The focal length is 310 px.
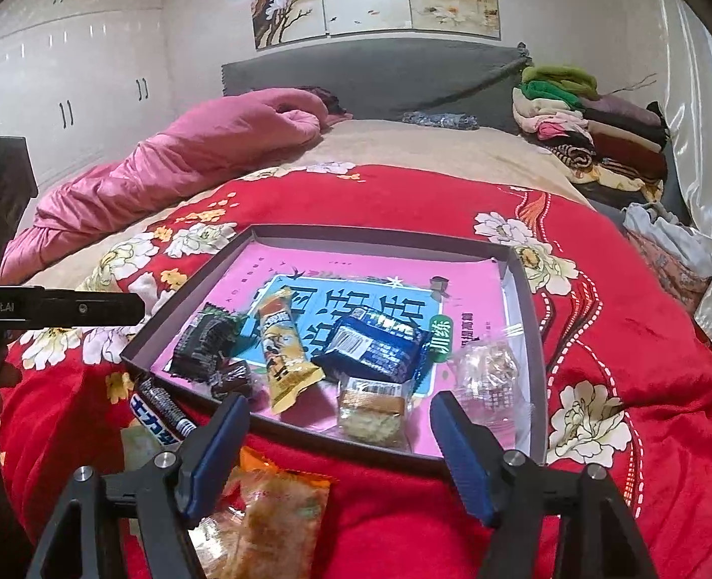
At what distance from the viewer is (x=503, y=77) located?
1426 mm

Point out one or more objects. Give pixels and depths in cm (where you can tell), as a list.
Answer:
- orange chips bag (265, 532): 9.8 cm
- yellow-orange bar (285, 350): 20.5 cm
- small brown candy (232, 378): 18.0 cm
- blue packet (376, 348): 19.6 cm
- clear wrapped sweet (489, 366)
- pink duvet (180, 159): 63.3 cm

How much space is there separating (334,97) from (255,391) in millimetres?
1931

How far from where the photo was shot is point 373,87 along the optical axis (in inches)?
65.97

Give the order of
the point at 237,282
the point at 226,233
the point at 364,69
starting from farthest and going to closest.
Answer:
the point at 364,69 > the point at 226,233 > the point at 237,282

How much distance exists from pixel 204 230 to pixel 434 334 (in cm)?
33.0

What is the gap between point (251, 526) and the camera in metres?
0.10

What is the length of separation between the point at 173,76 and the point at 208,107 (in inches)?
90.53

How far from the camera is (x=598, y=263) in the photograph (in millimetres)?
300

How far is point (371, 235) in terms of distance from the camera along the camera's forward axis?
0.33m

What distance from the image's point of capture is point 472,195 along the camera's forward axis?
48.9 cm

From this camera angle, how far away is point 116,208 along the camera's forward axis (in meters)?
0.55

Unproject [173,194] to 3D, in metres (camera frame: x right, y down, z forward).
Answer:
(-0.441, -0.241, 0.637)

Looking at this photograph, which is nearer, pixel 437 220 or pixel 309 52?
pixel 437 220

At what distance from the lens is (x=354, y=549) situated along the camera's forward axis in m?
0.12

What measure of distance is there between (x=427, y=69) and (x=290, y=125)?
4.347 feet

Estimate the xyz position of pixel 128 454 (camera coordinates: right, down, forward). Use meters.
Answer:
(-0.154, 0.108, 0.144)

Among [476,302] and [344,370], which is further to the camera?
[476,302]
